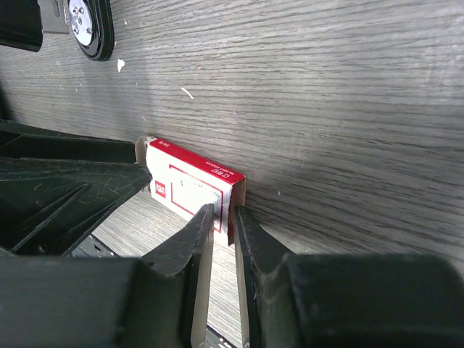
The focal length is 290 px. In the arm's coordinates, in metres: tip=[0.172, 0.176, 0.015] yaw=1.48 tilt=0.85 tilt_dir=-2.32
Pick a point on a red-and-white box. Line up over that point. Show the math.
Red-and-white box: at (187, 181)
Spot straight below the gripper: (223, 211)
Error right in the picture ≈ -0.023 m
Error up in the picture ≈ 0.012 m
Picture right, in the arm's axes = (cos(yaw), sin(yaw)) = (cos(1.48), sin(1.48)) = (0.091, 0.996)
Picture up, in the arm's axes = (-sin(yaw), cos(yaw)) = (-0.996, 0.091)
Move = error right × picture right + error up × picture up = -0.023 × (0.091, 0.996) + 0.012 × (-0.996, 0.091) = (-0.014, -0.022) m
Goal = tip + move = (0.172, 0.176) + (-0.014, -0.022) = (0.158, 0.154) m
Length of the move = √((-0.014)² + (-0.022)²) = 0.026 m
Lined up before moving (within 0.02 m)? 0.026 ≥ 0.02, so no
